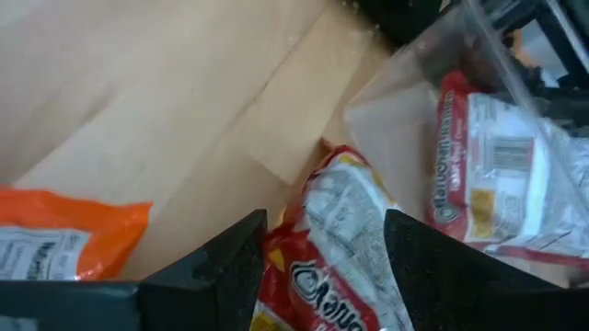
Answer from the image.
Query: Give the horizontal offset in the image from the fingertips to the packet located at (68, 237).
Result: Left by 8.1 cm.
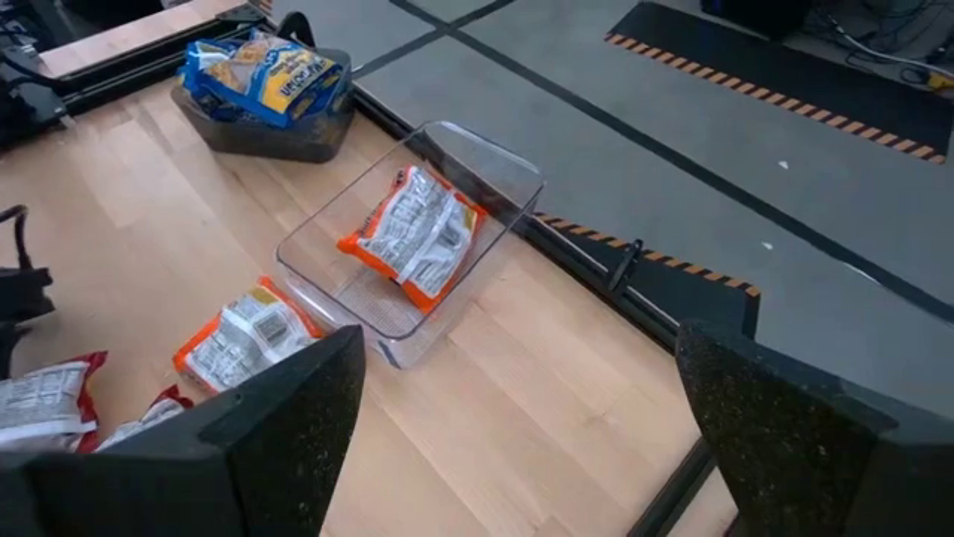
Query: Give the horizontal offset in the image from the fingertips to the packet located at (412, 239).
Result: Left by 7.8 cm.
